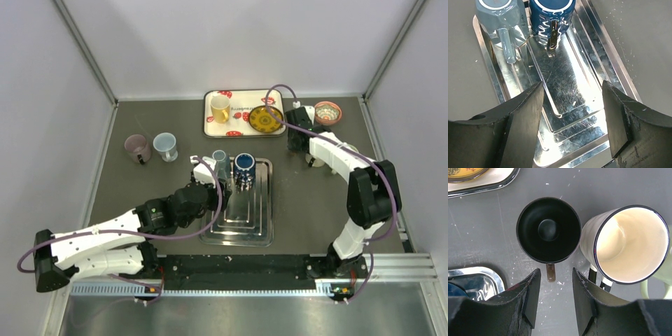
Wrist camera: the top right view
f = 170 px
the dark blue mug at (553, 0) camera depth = 29.5cm
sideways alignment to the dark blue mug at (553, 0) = left: 3.4cm
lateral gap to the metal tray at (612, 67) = right: 8.8cm
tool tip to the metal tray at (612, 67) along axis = 15.4cm
